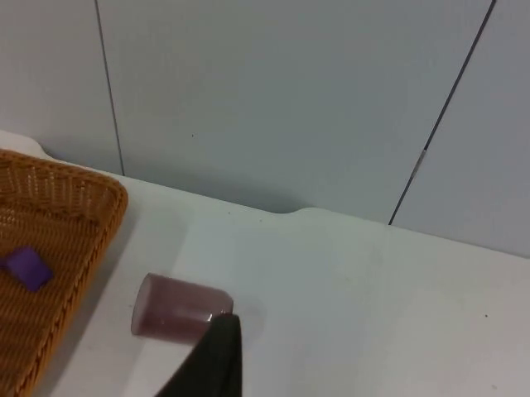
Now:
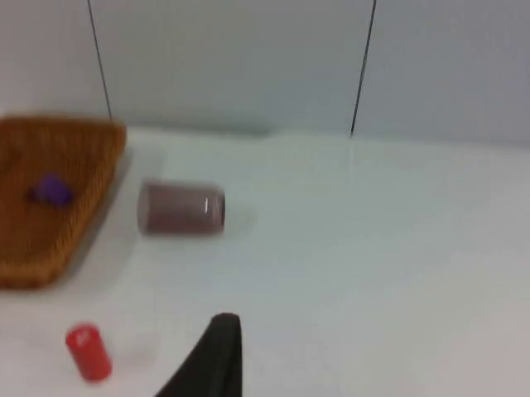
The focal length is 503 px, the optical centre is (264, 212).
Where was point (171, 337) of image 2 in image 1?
out of view
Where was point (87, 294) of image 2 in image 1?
out of view
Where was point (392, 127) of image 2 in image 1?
[422, 265]
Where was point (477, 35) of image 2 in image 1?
out of view
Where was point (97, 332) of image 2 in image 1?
out of view
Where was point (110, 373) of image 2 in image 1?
out of view
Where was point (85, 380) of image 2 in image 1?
out of view
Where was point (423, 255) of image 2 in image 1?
out of view
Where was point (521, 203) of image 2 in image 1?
out of view
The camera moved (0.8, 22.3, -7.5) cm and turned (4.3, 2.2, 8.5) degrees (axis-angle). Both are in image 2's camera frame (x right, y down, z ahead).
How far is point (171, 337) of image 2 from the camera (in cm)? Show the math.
In image 1: out of view, so can't triangulate
Depth: about 47.2 cm
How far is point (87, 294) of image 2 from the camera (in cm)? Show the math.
In image 1: out of view, so can't triangulate
Depth: about 50.5 cm
